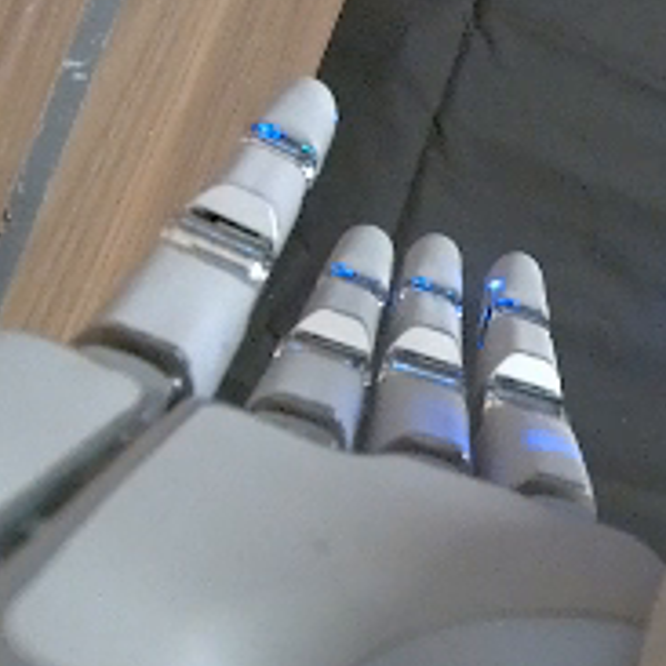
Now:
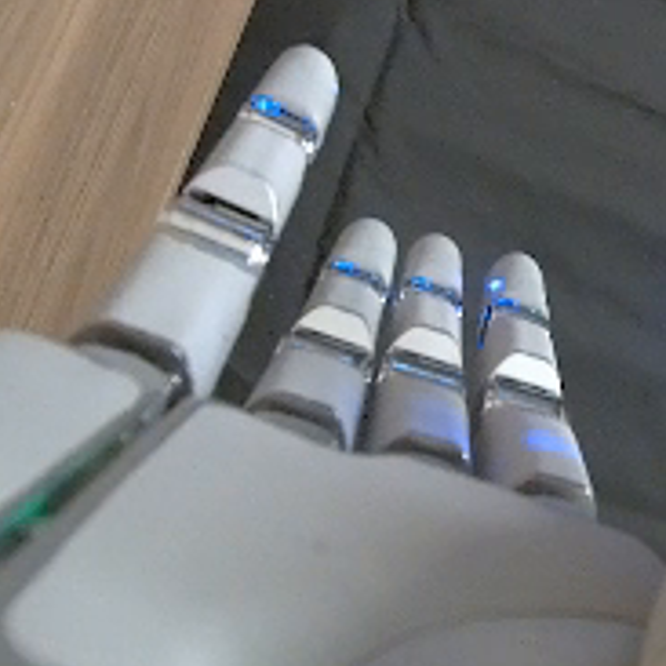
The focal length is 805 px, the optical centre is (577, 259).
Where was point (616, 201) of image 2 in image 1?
out of view
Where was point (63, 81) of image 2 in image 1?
[188, 107]
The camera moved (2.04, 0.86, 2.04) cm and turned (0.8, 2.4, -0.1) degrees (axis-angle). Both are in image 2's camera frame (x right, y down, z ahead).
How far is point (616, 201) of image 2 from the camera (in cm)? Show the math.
Match in image 1: out of view, so can't triangulate
Depth by eye ~ 64.9 cm
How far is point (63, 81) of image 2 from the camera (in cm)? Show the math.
Match in image 1: (188, 107)
Lens distortion: small, but non-square pixels can throw off triangulation
Depth by eye ~ 30.4 cm
